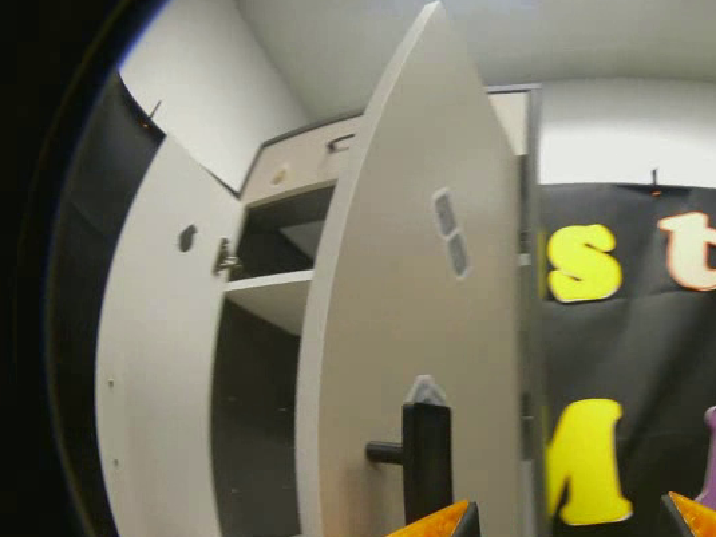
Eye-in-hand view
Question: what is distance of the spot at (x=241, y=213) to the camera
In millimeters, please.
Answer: 703 millimeters

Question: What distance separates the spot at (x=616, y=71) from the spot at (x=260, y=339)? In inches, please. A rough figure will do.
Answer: 71 inches

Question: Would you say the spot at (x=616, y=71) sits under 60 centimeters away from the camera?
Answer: No

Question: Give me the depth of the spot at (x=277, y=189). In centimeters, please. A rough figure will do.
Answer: 68 centimeters

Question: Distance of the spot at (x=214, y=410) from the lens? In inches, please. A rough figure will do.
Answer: 24 inches

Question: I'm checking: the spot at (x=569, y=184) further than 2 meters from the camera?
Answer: No

